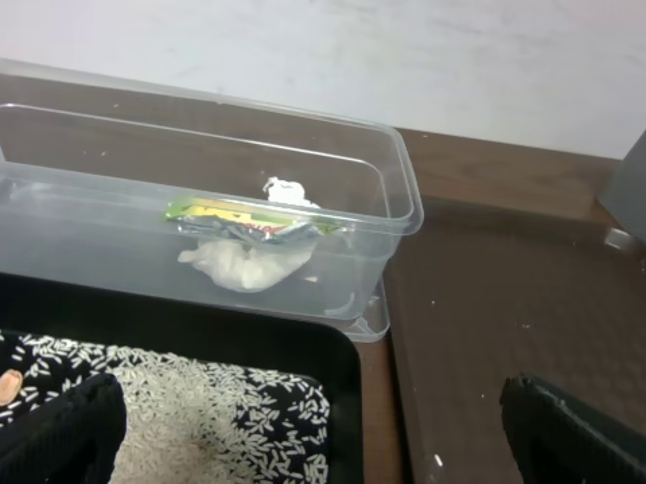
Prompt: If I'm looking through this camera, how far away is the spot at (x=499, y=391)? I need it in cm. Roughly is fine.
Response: 29cm.

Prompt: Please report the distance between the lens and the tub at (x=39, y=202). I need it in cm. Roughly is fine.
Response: Depth: 24cm.

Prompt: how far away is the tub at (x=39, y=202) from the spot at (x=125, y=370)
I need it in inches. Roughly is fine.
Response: Best guess: 4in.

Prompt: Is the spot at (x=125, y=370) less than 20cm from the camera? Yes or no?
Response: No

